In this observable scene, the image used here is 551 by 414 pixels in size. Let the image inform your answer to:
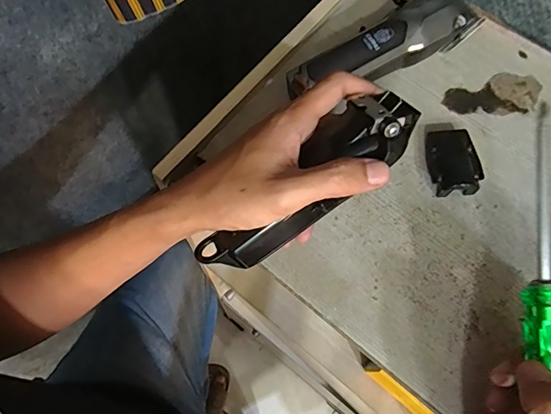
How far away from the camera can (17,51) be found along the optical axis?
46.5 centimetres

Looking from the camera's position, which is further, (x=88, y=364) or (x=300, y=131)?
(x=88, y=364)

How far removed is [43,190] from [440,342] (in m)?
0.566

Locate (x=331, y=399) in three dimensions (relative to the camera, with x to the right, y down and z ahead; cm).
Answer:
(14.1, 49.0, 112.1)

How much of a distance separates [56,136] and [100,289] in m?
0.324

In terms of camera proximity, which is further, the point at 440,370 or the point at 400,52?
the point at 400,52

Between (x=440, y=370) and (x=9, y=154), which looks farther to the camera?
(x=9, y=154)

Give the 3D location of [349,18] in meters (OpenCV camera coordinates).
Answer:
(0.067, -0.172, 0.428)

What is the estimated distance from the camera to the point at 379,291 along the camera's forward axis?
0.338m

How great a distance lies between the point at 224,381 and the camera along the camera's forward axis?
1006 millimetres

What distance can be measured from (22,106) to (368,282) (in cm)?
44.4

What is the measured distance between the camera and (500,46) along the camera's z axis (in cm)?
41.5

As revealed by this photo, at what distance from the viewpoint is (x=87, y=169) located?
685 mm

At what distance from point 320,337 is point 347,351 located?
0.038m

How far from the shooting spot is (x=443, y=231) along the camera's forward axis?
35.6 centimetres

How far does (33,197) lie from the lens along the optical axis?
0.625 meters

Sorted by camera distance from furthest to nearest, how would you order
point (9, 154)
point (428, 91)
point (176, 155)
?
point (9, 154) → point (428, 91) → point (176, 155)

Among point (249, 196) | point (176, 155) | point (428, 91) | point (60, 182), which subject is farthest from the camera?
point (60, 182)

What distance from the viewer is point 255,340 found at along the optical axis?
3.880ft

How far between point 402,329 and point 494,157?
0.161 meters

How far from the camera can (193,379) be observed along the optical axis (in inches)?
24.80

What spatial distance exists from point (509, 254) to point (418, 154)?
103 millimetres

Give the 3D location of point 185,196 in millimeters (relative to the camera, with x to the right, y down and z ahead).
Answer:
(-62, -7, 303)
